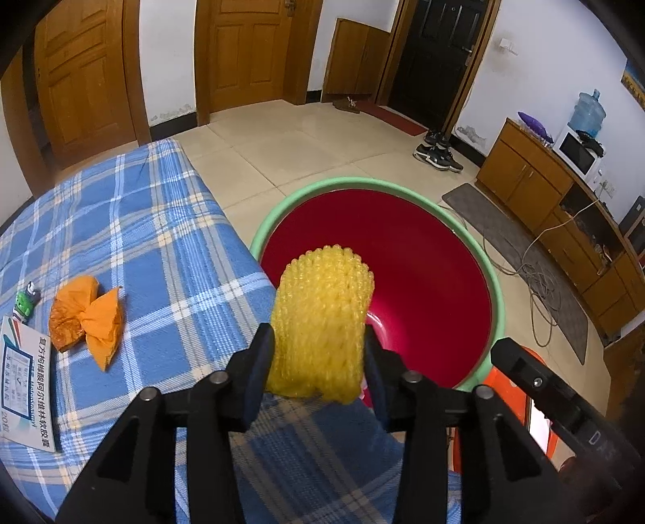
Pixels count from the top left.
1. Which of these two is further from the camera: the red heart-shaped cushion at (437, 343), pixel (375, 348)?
This image doesn't seem to have a red heart-shaped cushion in it.
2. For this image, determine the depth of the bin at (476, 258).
8.9 inches
